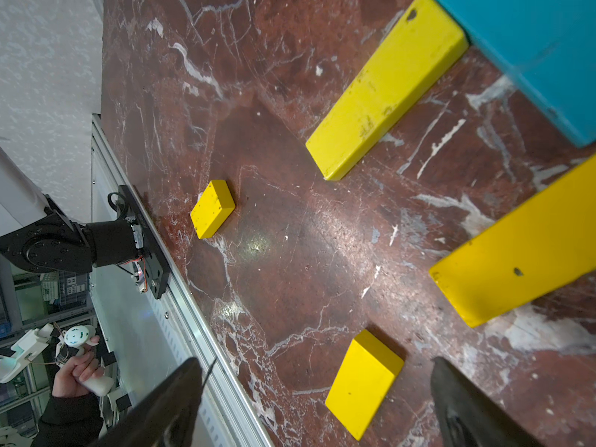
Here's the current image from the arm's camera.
Q1. In the wrist camera image, does the gripper need to move up or down to point straight at the blue block at (589, 56)?
A1. Up

Q2. Left or right: where is the yellow stem block at (214, 207) relative to the jaws?
A2. Left

Q3. Before grasping the yellow side block at (425, 44), what lateral and vertical alignment move is needed? No need to be exact.
A3. 5 centimetres to the right, then 11 centimetres up

Q4. Is the blue block at (589, 56) rightward of where the gripper currently is?
A4. Yep

Q5. In the approach direction, what's the distance between the fingertips and the yellow stem block at (214, 207)? No need to be exact.
A5. 16 centimetres

Q6. Is the yellow side block at (425, 44) beyond where the jaws end up after a 4 centimetres advance along their pointing direction?
A6. Yep

Q7. How much distance separates the camera from the blue block at (589, 56)? No need to be exact.
A7. 8 centimetres

